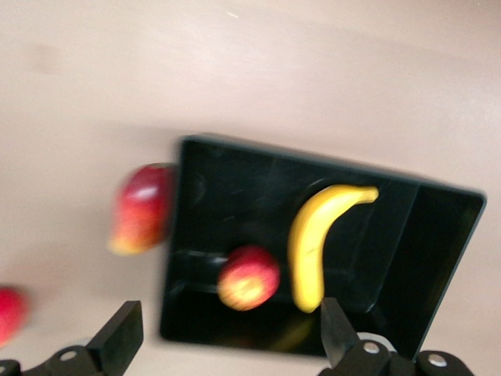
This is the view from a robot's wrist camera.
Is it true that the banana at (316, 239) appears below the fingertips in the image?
no
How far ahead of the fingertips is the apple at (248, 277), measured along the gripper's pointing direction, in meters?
0.204 meters
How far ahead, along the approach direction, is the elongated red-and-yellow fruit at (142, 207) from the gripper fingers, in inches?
6.9 inches
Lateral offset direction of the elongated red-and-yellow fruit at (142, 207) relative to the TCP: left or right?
left
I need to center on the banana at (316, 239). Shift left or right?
right
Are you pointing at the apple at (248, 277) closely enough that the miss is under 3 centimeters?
no
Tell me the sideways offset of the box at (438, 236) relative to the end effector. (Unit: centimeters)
right by 23.4 centimeters
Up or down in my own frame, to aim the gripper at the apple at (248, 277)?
down
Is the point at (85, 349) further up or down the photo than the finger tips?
down
